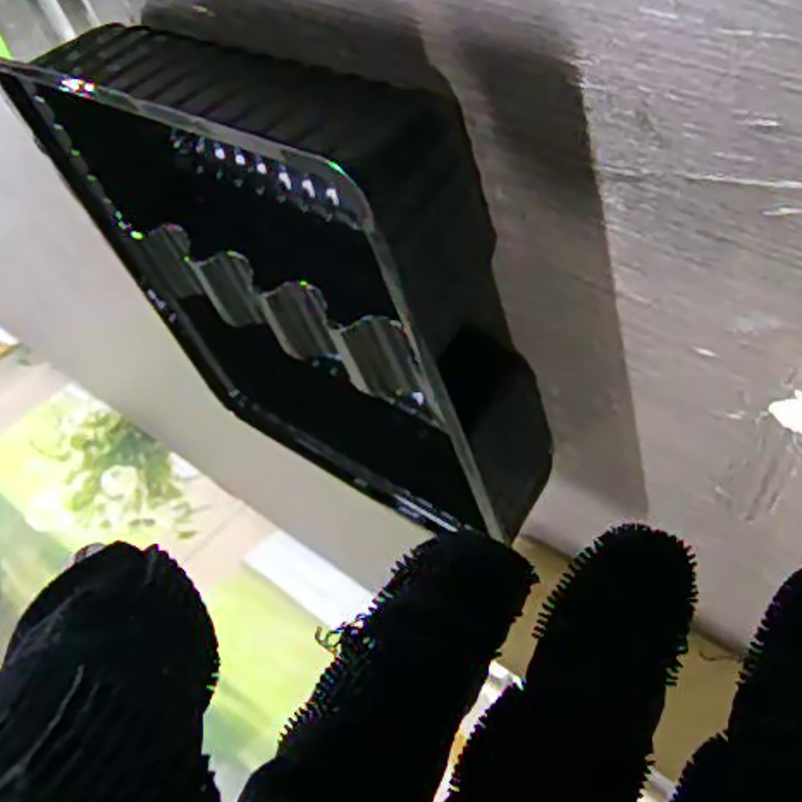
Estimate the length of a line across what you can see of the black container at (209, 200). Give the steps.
Physical size ≈ 15.2 cm
Edges: (185, 36), (524, 517)
Size in pixels = √((524 − 185)² + (517 − 36)²) = 588 px
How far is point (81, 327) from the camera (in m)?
0.664
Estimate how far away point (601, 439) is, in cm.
26.2
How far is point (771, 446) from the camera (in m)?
0.208
